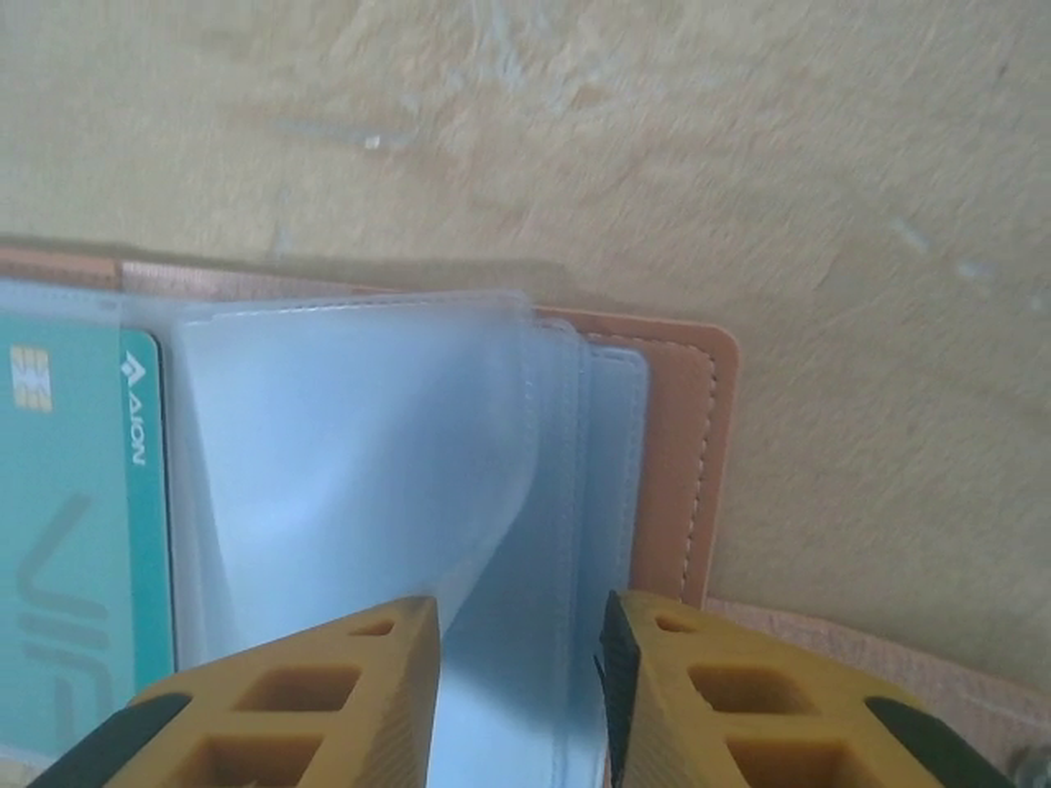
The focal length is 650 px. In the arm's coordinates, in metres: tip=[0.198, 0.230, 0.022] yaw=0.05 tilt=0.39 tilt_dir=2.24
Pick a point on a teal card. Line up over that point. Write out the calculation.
Teal card: pixel (66, 542)
Going straight down, the gripper lands at: (538, 599)
Gap right in the image ≈ -0.089 m
Gap up in the image ≈ 0.001 m
Image right, in the arm's axes = (cos(yaw), sin(yaw)) = (cos(0.05), sin(0.05)) = (0.999, 0.050)
Image up, in the arm's axes = (-sin(yaw), cos(yaw)) = (-0.050, 0.999)
Move = gap right × image right + gap up × image up = -0.089 × (0.999, 0.050) + 0.001 × (-0.050, 0.999) = (-0.089, -0.003) m
Target = tip + move = (0.198, 0.230) + (-0.089, -0.003) = (0.109, 0.227) m
Length of the move = √((-0.089)² + (-0.003)²) = 0.089 m
Lined up before the move (within 0.02 m)? 0.089 ≥ 0.02, so no
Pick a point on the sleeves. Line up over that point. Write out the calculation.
Sleeves: pixel (519, 632)
Going straight down, the gripper lands at: (538, 599)
Gap right in the image ≈ -0.002 m
Gap up in the image ≈ -0.007 m
Image right, in the arm's axes = (cos(yaw), sin(yaw)) = (cos(0.05), sin(0.05)) = (0.999, 0.050)
Image up, in the arm's axes = (-sin(yaw), cos(yaw)) = (-0.050, 0.999)
Move = gap right × image right + gap up × image up = -0.002 × (0.999, 0.050) + (-0.007) × (-0.050, 0.999) = (-0.002, -0.007) m
Target = tip + move = (0.198, 0.230) + (-0.002, -0.007) = (0.196, 0.223) m
Length of the move = √((-0.002)² + (-0.007)²) = 0.007 m
Lined up before the move (within 0.02 m)? 0.007 < 0.02, so yes
